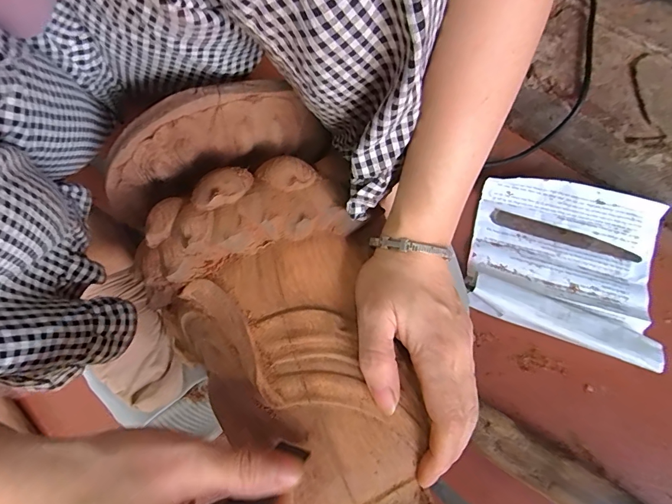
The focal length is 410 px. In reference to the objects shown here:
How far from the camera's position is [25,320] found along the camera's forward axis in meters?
0.22

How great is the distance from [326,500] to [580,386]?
359mm

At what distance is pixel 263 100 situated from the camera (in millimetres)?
291

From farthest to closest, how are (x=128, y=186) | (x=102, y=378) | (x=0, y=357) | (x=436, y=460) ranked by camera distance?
(x=102, y=378) > (x=128, y=186) > (x=436, y=460) > (x=0, y=357)

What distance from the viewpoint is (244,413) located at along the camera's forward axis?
247mm

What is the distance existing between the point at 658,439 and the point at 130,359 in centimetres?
56.2

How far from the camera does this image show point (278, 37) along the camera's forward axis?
0.19m

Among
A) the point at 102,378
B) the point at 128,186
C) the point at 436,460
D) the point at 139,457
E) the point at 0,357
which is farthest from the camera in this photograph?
the point at 102,378

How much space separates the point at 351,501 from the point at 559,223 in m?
0.42

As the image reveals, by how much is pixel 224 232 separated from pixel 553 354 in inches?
15.65

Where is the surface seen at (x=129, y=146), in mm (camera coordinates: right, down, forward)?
(-145, -74, 287)

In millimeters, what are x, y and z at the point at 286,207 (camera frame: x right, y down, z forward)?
(-32, -29, 263)

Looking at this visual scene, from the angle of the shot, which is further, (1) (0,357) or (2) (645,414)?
(2) (645,414)

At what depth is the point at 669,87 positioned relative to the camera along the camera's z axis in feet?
1.47

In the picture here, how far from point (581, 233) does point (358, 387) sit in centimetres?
40.1

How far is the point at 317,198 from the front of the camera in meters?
0.27

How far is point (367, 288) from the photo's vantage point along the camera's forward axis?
257 millimetres

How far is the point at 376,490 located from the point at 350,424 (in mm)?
38

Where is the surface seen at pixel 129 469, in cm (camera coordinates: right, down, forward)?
(-8.6, 9.1, 16.9)

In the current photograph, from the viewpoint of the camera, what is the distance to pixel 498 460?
1.281ft

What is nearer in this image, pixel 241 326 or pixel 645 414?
pixel 241 326

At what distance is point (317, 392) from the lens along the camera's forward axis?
0.790ft

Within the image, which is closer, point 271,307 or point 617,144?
point 271,307
